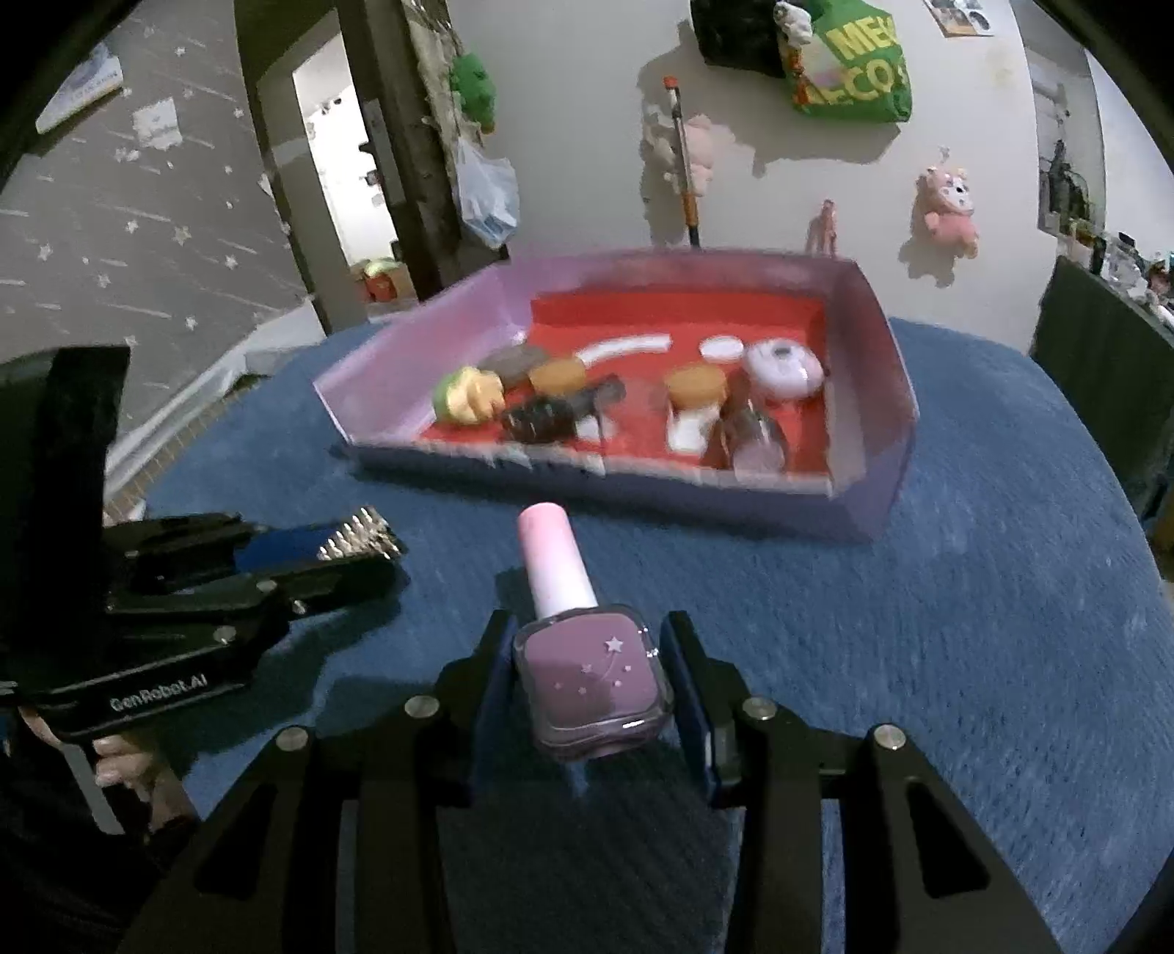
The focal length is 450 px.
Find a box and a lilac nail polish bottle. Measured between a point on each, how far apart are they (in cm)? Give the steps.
Box: pixel (376, 395), depth: about 29.0 cm
Lilac nail polish bottle: pixel (588, 664), depth: about 10.0 cm
Gap across the image: about 19.2 cm
Depth gap = 29.0 - 10.0 = 19.0 cm
Straight-line distance = sqrt(gap across the image^2 + depth gap^2) = sqrt(19.2^2 + 19.0^2) = 27.0 cm
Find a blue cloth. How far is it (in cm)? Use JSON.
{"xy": [621, 869], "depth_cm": 10.2}
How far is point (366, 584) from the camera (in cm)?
14.6
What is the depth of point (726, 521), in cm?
18.6
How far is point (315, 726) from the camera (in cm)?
15.1
